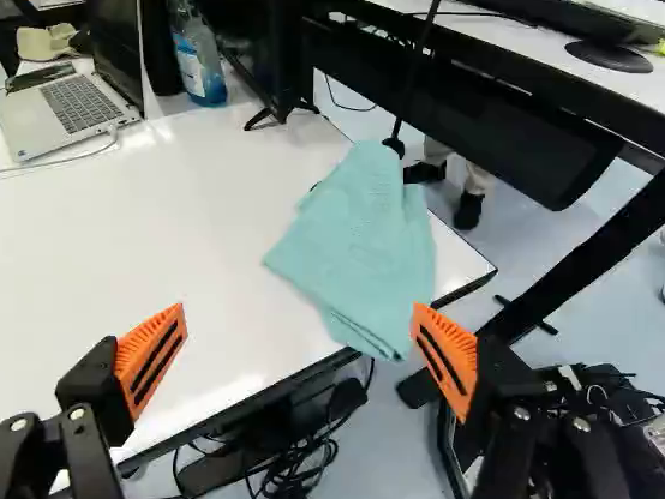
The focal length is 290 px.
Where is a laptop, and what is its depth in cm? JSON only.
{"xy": [71, 109], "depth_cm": 56.4}
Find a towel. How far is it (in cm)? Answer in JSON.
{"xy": [357, 251], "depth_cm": 32.8}
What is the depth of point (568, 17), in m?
0.343
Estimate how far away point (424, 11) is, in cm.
42.6
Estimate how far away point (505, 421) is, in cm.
10.0
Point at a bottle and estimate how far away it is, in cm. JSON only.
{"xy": [199, 61], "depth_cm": 52.8}
